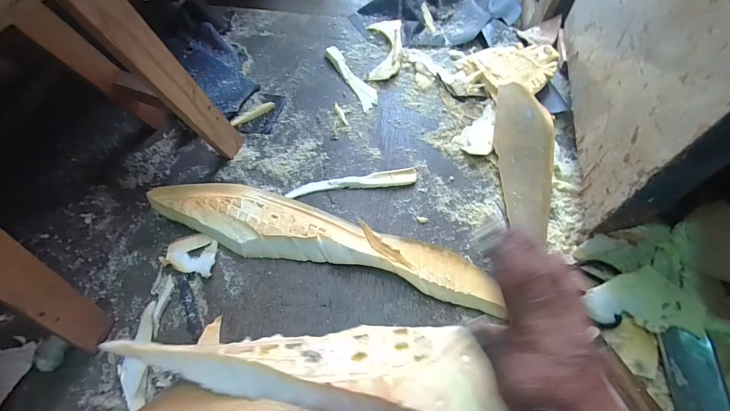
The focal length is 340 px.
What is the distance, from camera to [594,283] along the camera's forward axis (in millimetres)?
559

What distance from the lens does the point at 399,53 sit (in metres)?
0.83

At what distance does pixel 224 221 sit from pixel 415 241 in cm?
34.8

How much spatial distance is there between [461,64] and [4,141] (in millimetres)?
1006

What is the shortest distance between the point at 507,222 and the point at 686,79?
314 mm

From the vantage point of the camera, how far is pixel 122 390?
1.665ft

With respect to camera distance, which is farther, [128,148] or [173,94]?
[128,148]

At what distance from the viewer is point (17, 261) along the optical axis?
0.40 metres

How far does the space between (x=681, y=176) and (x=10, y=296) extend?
811 mm

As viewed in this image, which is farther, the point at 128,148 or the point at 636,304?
the point at 128,148

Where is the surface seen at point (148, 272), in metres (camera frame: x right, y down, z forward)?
(-0.382, 0.119, 0.600)

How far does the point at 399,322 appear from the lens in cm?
56.0

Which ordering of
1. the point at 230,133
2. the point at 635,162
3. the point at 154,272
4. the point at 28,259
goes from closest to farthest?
the point at 28,259 → the point at 635,162 → the point at 154,272 → the point at 230,133

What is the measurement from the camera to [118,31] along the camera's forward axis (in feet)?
1.39

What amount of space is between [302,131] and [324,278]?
33.9 centimetres

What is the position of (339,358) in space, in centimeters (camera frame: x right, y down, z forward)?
(-2.2, 13.3, 29.6)

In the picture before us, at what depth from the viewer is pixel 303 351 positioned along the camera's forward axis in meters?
0.30

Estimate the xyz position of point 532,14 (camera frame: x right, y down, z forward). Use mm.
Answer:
(499, -568, 1012)

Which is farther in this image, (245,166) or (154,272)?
(245,166)

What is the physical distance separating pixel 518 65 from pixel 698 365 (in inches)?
24.60

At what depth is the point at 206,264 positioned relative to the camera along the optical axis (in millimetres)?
590

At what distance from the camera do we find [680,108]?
399 millimetres

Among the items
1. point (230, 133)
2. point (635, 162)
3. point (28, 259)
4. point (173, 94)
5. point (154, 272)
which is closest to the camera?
point (28, 259)
